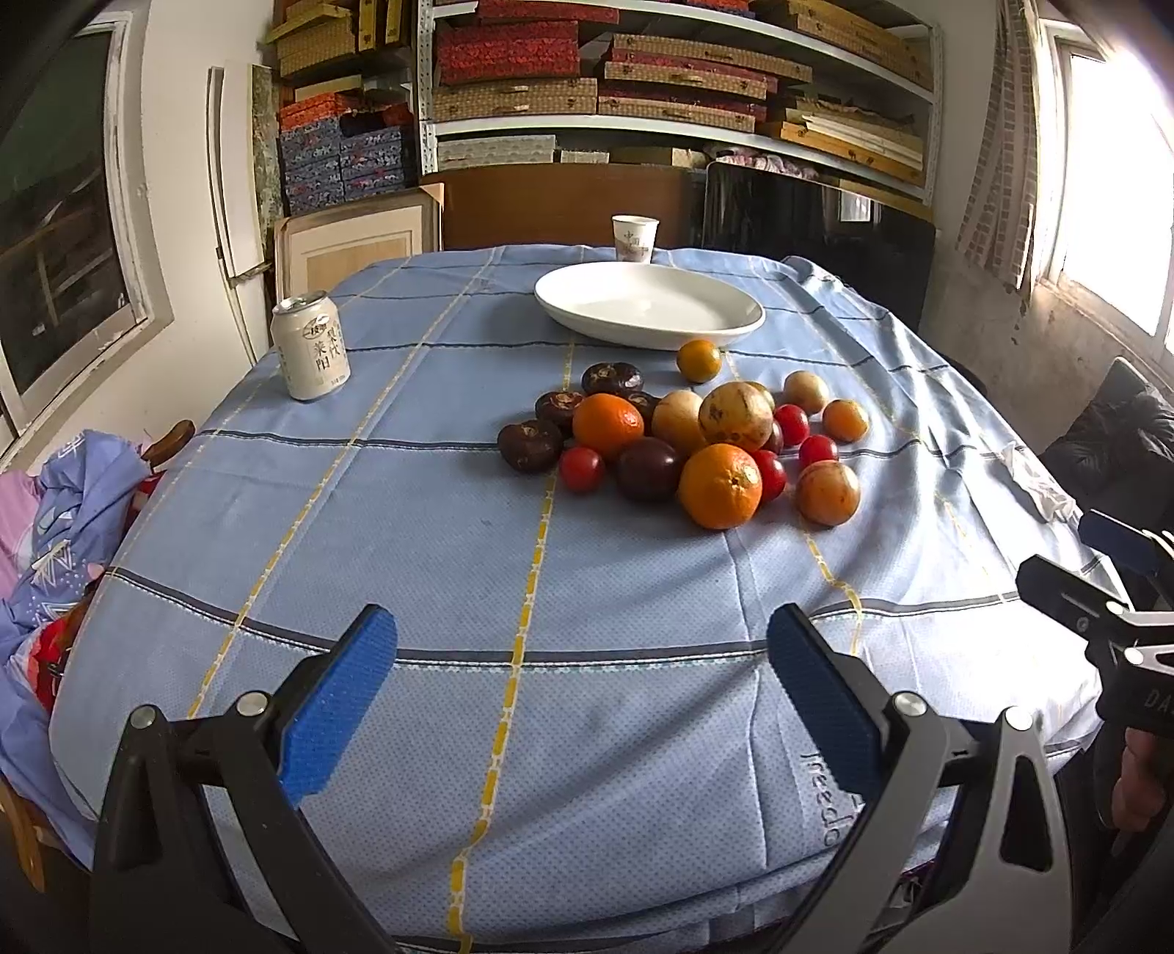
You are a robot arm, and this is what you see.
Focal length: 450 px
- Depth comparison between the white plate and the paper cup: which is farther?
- The paper cup.
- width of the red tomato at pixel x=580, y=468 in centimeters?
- 2.7 centimeters.
